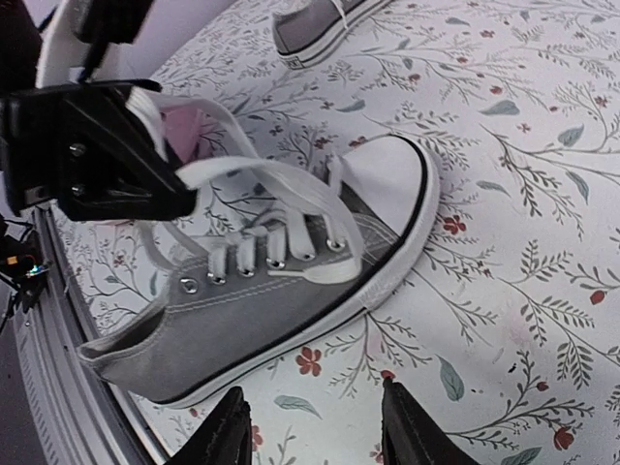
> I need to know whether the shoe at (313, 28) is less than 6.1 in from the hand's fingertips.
No.
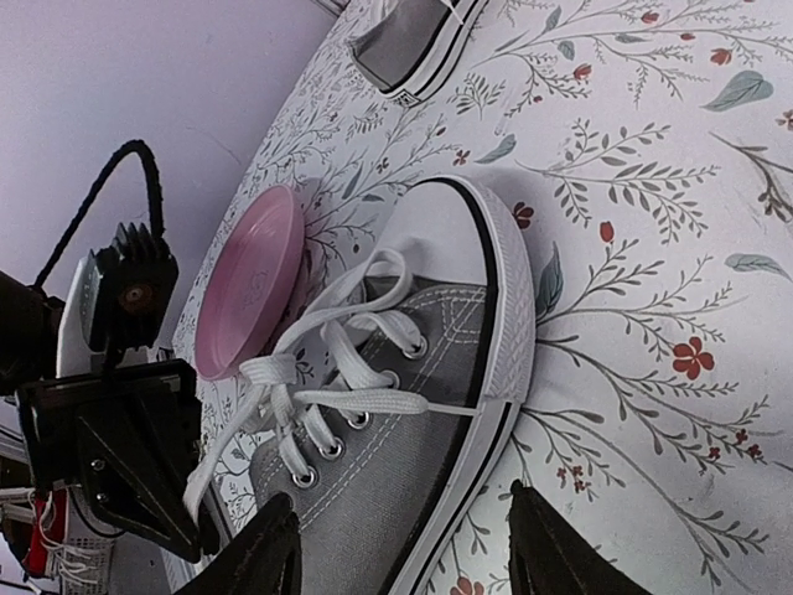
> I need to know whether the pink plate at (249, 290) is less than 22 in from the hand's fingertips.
Yes.
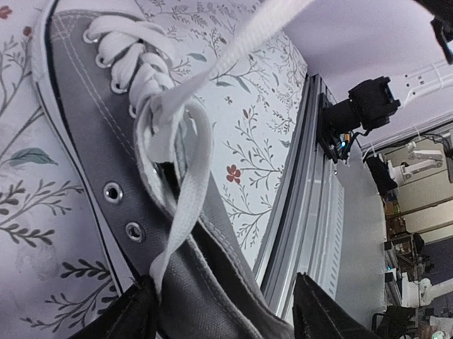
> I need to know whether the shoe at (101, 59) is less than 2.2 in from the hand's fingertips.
No.
